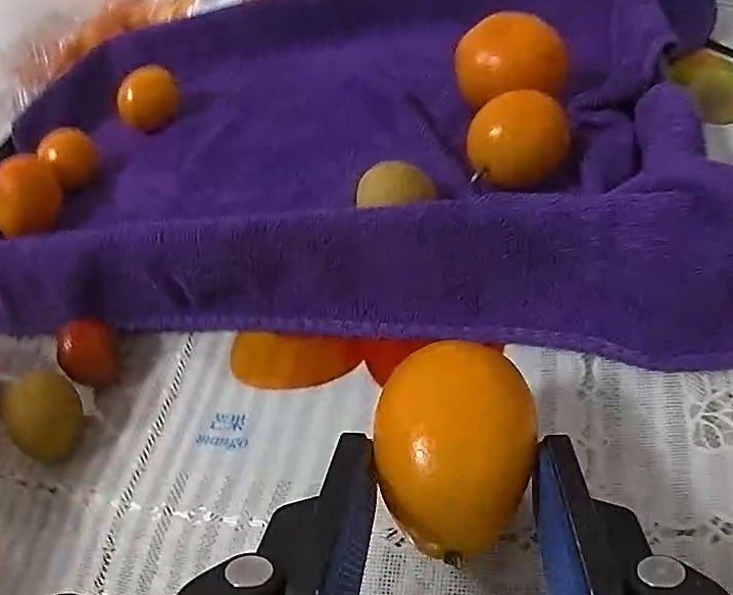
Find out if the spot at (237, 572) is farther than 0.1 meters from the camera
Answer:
nope
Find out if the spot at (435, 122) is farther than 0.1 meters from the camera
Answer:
yep
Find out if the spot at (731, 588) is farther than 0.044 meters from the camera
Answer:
yep
